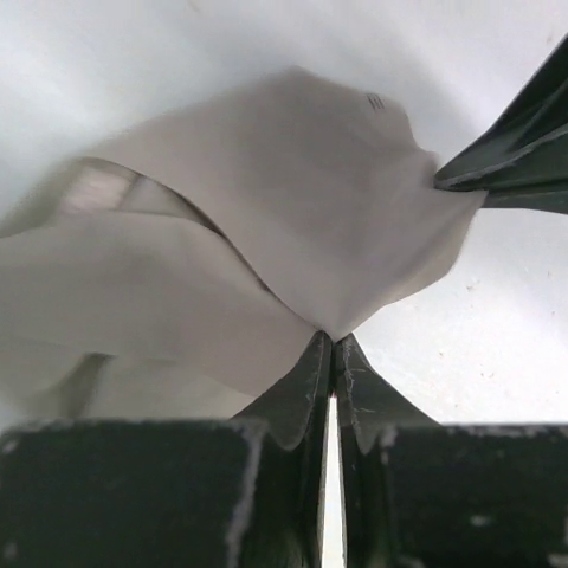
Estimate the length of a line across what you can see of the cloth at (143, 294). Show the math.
Physical size ≈ 20.3 cm
Edges: (0, 389), (407, 120)
Apparent size = sqrt((407 - 0)^2 + (389 - 120)^2) = 488 px
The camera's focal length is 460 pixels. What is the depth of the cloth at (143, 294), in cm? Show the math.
Distance = focal length * physical size / apparent size = 460 * 20.3 / 488 = 19.1 cm
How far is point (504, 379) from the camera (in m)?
0.27
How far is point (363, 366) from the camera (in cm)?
11.1
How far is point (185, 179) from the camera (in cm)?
17.6
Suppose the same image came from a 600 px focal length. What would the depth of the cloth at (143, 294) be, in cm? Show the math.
Distance = focal length * physical size / apparent size = 600 * 20.3 / 488 = 25.0 cm
